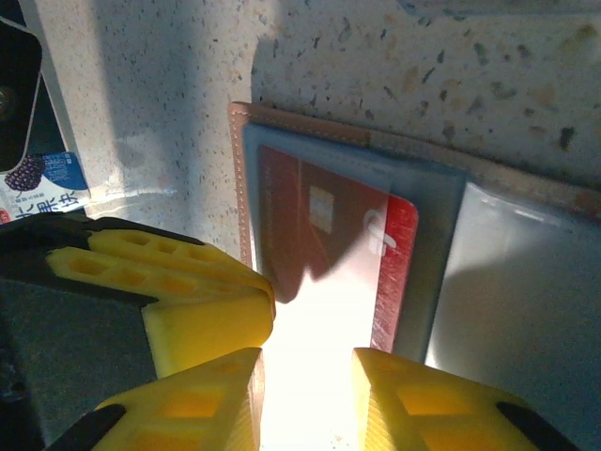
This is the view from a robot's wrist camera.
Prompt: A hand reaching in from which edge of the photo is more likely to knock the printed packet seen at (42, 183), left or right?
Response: left

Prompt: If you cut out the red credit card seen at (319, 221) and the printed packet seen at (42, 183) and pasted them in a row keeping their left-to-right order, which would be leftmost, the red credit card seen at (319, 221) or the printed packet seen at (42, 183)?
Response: the printed packet

